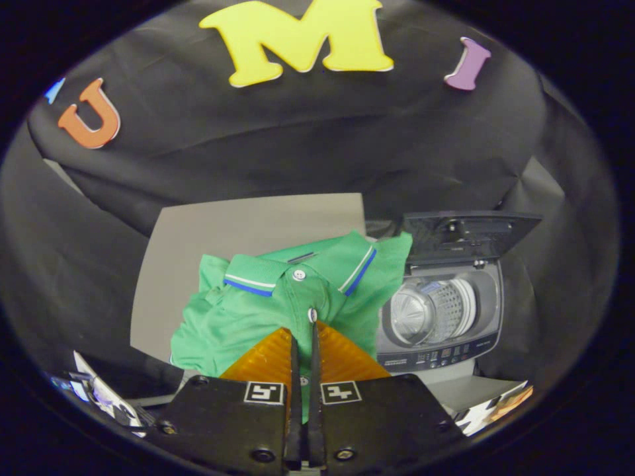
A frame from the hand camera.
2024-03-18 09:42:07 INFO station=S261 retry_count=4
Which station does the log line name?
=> The log line names station S261.
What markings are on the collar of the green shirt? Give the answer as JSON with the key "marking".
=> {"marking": "blue and white stripes along the edges"}
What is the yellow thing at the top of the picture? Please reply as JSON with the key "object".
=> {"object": "letter M"}
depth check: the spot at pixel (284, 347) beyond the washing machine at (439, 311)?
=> No.
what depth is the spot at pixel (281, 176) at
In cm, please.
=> 62.9 centimetres.
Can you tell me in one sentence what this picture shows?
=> A wide-angle view from a gripper shows a green polo shirt on a grey surface beside an open top-loading washing machine, with colourful letters on a black backdrop behind them.
